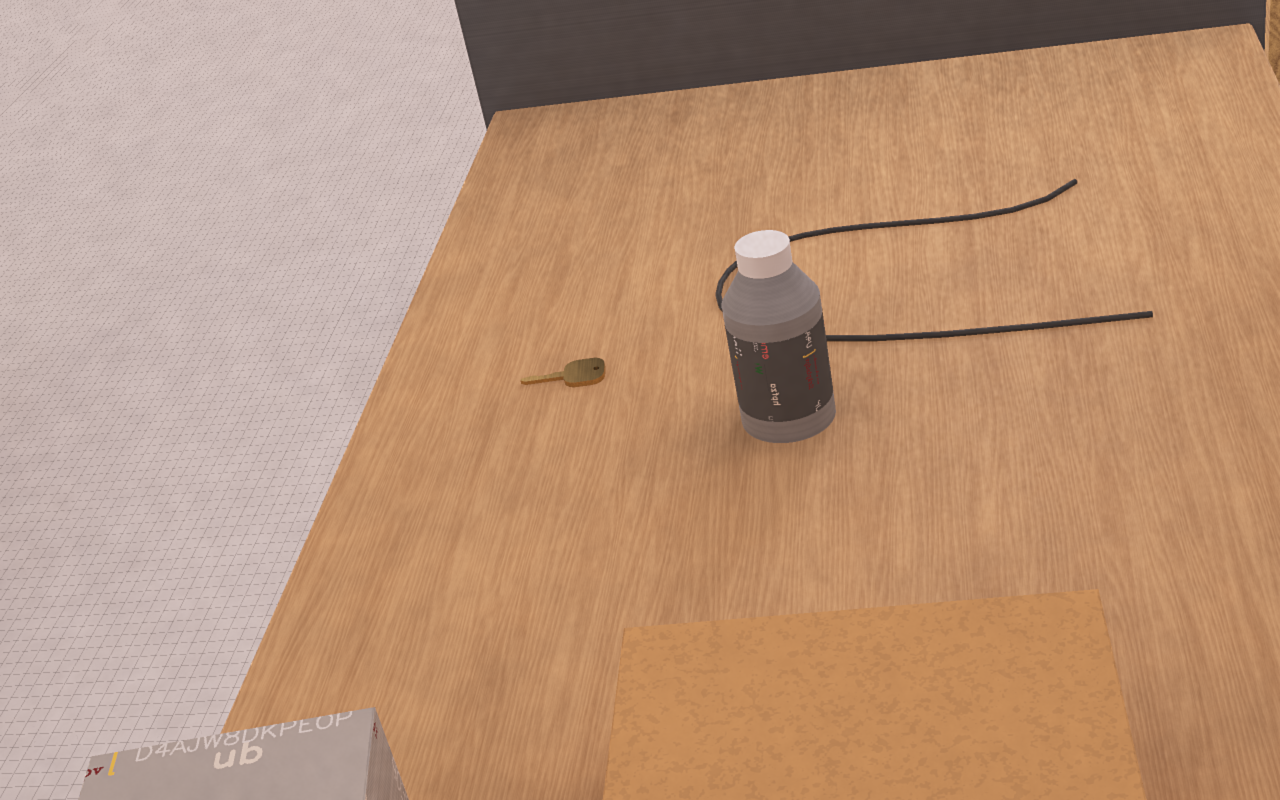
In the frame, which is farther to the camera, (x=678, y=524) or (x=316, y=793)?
(x=678, y=524)

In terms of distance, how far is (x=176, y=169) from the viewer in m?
3.454

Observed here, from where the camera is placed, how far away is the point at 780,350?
909 mm

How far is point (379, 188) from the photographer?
3.198 metres

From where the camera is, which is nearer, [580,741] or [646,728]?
[646,728]

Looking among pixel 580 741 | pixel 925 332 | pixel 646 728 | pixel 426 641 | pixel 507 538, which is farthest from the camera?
pixel 925 332

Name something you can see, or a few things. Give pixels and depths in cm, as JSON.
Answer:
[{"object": "key", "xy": [574, 374], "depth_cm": 103.7}]

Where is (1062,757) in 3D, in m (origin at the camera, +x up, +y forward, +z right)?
(-0.131, 0.611, 0.155)

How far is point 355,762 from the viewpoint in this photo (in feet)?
2.212

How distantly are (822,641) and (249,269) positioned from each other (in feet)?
8.121

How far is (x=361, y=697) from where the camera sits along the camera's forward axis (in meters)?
0.830

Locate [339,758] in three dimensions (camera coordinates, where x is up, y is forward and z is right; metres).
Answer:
(-0.146, 0.678, -0.123)

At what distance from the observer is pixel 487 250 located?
120.4 centimetres

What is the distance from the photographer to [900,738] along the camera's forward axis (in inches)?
24.92

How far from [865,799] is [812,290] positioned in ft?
1.199

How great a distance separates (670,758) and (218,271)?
2531mm

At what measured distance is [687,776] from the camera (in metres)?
0.636

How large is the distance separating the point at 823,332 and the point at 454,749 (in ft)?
1.017
